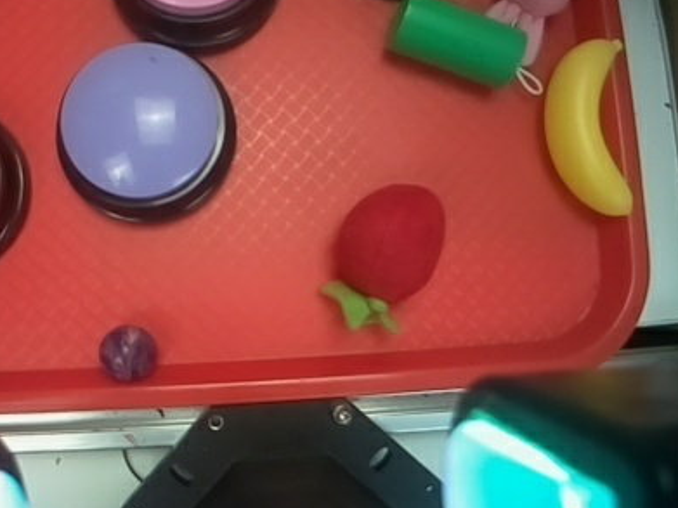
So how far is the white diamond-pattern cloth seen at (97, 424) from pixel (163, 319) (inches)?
not visible

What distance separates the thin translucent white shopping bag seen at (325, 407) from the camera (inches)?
no thin translucent white shopping bag in this image

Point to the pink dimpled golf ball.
can't see any pink dimpled golf ball

